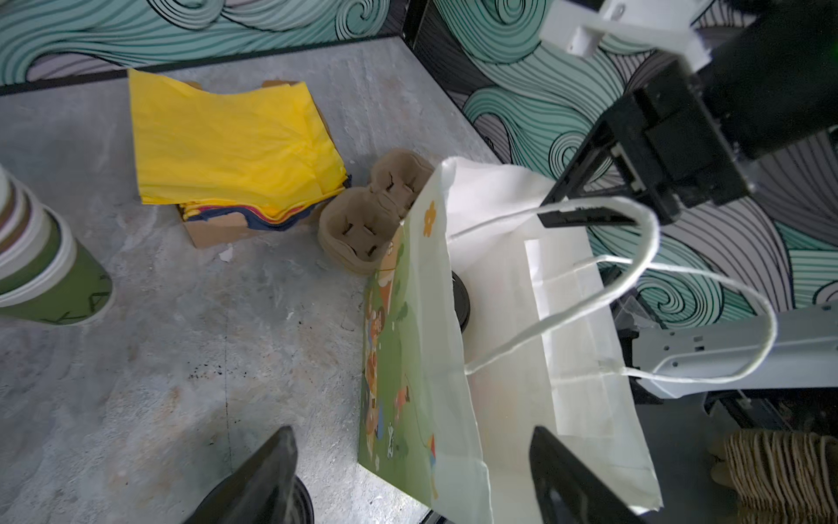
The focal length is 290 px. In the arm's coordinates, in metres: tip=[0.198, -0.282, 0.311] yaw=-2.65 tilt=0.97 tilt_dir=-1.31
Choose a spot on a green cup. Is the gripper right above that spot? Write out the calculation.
Green cup: pixel (68, 295)
Going straight down, the gripper lands at: (330, 427)
Offset right in the picture ≈ -0.247 m
Offset up in the picture ≈ 0.098 m
Picture right, in the arm's axes = (cos(yaw), sin(yaw)) = (cos(-2.65), sin(-2.65)) = (-0.882, -0.472)
Picture up, in the arm's axes = (-sin(yaw), cos(yaw)) = (0.472, -0.882)
Move = offset right × picture right + offset up × picture up = -0.247 × (-0.882, -0.472) + 0.098 × (0.472, -0.882) = (0.264, 0.030) m
New position = tip + move = (0.198, -0.282) + (0.264, 0.030) = (0.462, -0.252) m
Distance to move = √(0.264² + 0.030²) = 0.266 m
Lined up (within 0.02 m)? 0.266 ≥ 0.02, so no
